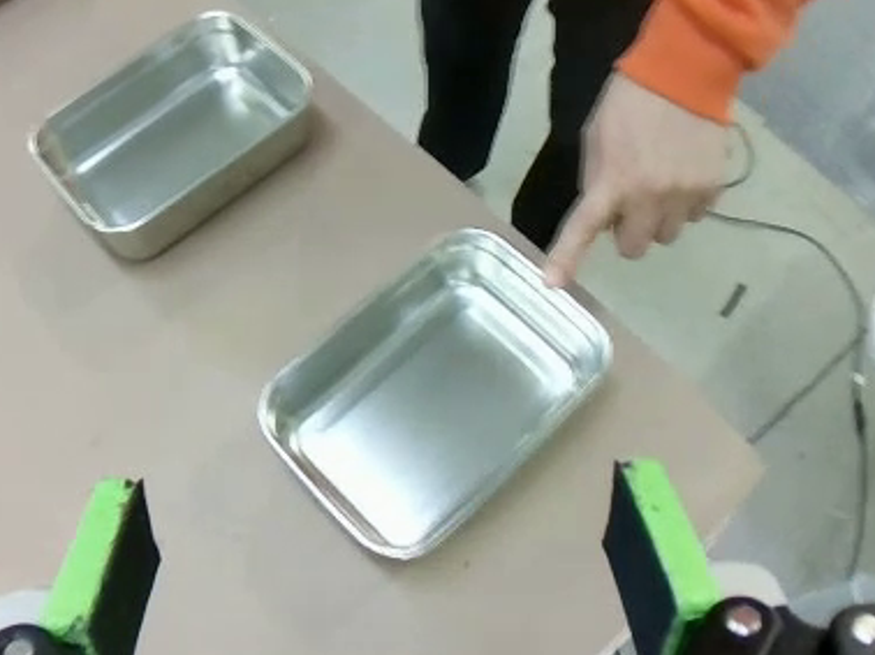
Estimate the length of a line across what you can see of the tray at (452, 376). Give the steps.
True size ≈ 18.5 cm
Edges: (317, 497), (545, 287)
Apparent size = √((545 - 317)² + (497 - 287)²) = 310 px
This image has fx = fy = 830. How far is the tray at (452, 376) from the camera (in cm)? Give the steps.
Depth = focal length × true size / apparent size = 830 × 18.5 / 310 = 49.5 cm
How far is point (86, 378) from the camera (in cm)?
52.4
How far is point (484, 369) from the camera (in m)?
0.516
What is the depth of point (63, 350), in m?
0.535
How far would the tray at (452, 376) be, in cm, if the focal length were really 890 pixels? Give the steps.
Depth = focal length × true size / apparent size = 890 × 18.5 / 310 = 53.1 cm
